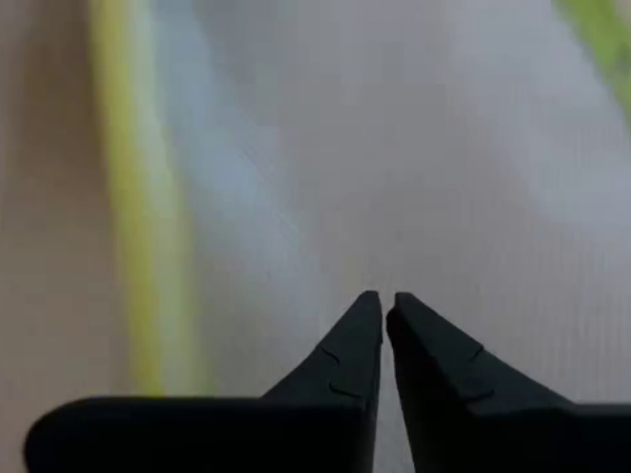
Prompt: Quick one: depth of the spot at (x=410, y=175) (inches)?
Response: About 6.6 in.

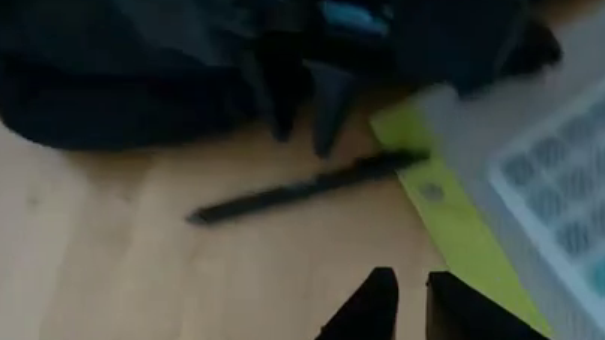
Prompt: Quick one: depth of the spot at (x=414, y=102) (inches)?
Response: About 11.4 in.

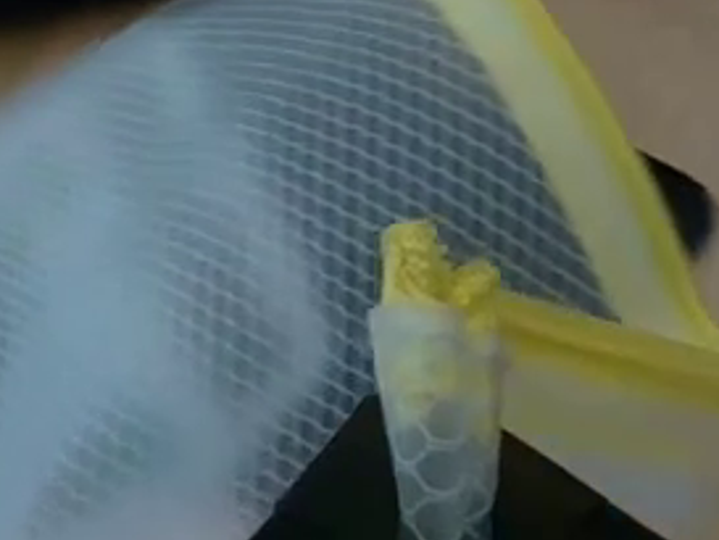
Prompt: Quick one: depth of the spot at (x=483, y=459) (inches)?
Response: About 3.3 in.

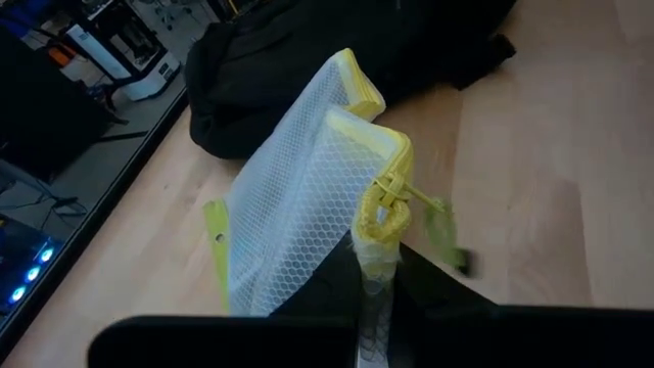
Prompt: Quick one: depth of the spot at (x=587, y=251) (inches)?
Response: About 8.2 in.

